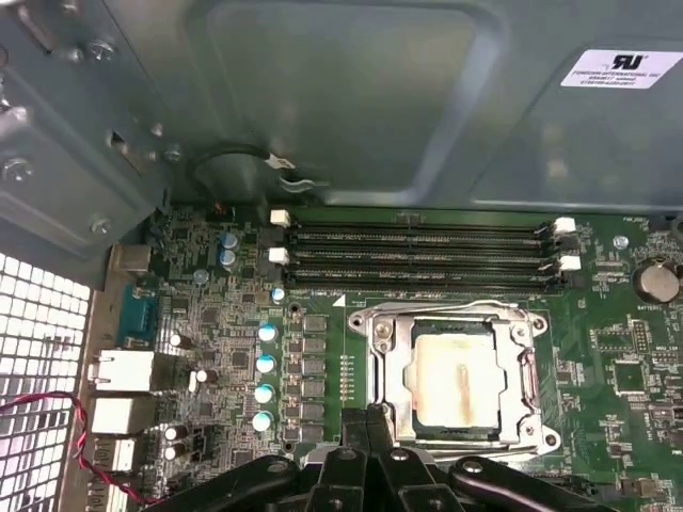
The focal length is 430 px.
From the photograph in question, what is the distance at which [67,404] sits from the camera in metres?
0.164

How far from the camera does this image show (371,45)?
12.6cm

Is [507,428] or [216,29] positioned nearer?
[216,29]

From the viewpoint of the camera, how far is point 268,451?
0.650 ft

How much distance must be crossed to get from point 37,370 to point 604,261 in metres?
0.267

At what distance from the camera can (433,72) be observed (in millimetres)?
137

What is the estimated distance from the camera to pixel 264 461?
10.5 centimetres

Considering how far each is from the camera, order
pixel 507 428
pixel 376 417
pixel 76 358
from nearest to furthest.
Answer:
pixel 376 417 → pixel 76 358 → pixel 507 428

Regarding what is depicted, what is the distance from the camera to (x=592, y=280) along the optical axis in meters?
0.226

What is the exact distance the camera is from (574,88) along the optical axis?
0.457 ft

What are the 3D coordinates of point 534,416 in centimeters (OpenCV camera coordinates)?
(9.3, 7.5, 20.1)

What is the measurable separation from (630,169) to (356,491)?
7.42 inches

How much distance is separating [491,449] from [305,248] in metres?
0.133

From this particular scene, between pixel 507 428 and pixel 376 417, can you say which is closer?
pixel 376 417

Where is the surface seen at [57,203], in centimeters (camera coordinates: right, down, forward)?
(-9.0, -1.8, 13.3)

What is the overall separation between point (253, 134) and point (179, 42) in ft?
0.168

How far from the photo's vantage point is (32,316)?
14.4 centimetres

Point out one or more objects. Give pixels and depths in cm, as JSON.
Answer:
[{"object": "chip", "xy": [458, 376], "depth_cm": 20.3}, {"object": "green motherboard", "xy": [630, 364], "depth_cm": 21.5}, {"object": "cover", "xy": [390, 368], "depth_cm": 20.5}, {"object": "green board", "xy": [321, 353], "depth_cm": 20.8}]
